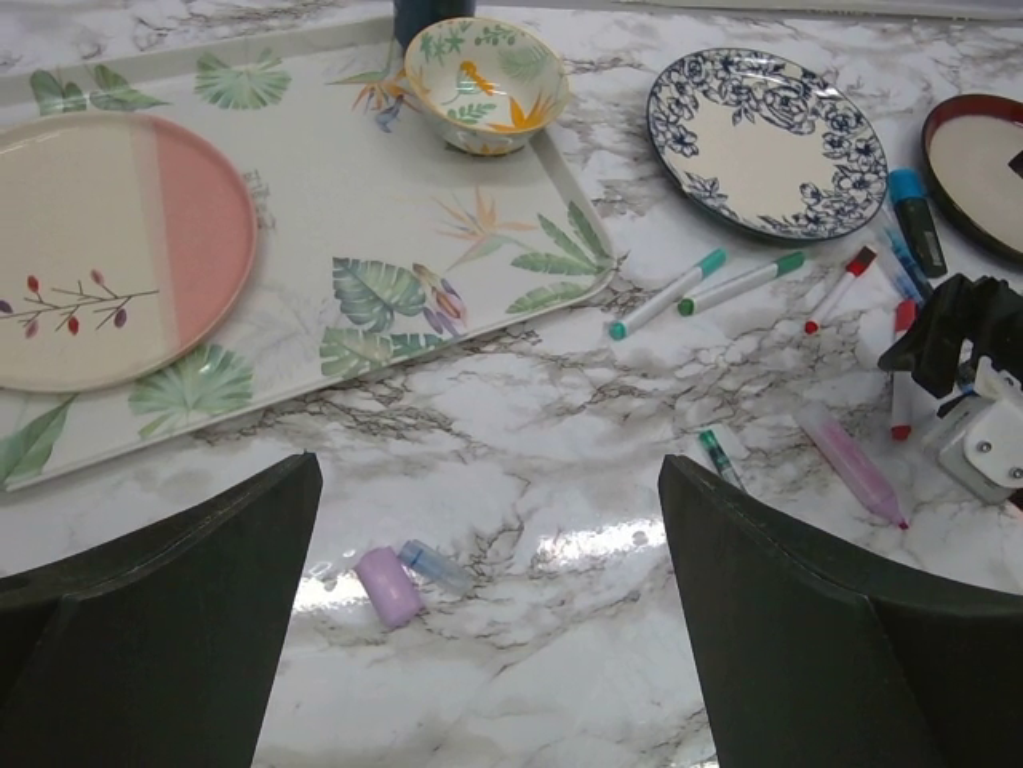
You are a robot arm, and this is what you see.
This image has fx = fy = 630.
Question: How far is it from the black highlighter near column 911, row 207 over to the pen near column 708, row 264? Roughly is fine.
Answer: Around 21cm, point to point.

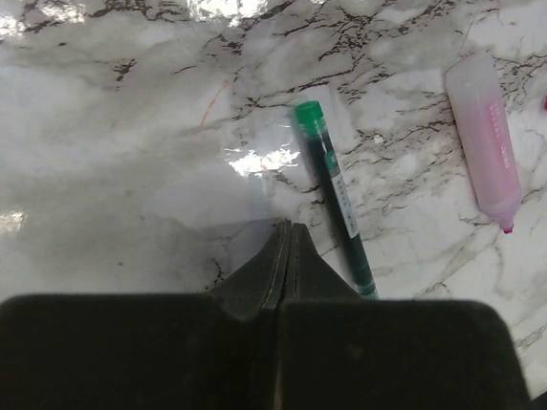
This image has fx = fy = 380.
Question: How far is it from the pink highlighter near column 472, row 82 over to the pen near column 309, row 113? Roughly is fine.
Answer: Around 8cm, point to point.

